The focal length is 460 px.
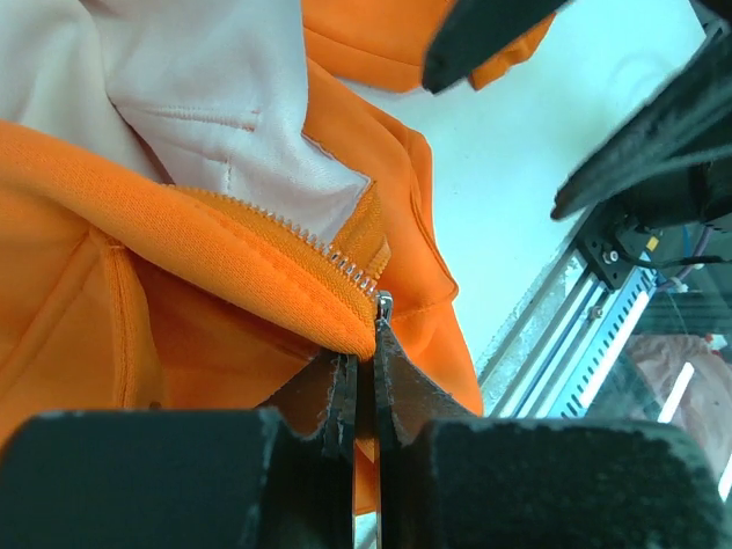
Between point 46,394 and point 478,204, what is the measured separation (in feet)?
1.012

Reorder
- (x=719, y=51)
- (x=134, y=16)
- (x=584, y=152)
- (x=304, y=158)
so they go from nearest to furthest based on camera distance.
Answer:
(x=719, y=51) → (x=304, y=158) → (x=134, y=16) → (x=584, y=152)

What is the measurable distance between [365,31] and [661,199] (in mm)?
307

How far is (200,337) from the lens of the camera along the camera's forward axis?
144mm

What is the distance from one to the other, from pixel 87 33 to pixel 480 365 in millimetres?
321

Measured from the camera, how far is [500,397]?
363 mm

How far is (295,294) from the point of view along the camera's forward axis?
10.6cm

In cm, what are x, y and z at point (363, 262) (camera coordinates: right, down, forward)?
(-0.1, -0.3, 13.1)

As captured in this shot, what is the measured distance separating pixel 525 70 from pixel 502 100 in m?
0.044

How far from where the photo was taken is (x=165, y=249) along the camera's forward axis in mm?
104

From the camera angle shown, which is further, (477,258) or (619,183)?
(477,258)

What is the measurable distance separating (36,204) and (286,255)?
6.8 centimetres

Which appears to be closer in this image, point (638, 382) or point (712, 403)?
point (638, 382)

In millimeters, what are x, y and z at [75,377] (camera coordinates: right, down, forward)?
(-89, 32, 138)

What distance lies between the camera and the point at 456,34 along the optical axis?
105 millimetres

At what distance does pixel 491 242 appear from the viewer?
14.46 inches

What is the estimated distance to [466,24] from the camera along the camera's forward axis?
10.4cm

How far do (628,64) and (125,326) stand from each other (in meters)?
0.536

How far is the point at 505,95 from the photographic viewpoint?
1.266 ft

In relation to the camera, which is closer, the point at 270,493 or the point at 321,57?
the point at 270,493

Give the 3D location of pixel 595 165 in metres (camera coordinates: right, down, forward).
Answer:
(0.047, -0.022, 0.092)

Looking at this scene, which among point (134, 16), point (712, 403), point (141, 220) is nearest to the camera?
point (141, 220)

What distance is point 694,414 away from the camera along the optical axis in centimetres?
131.8
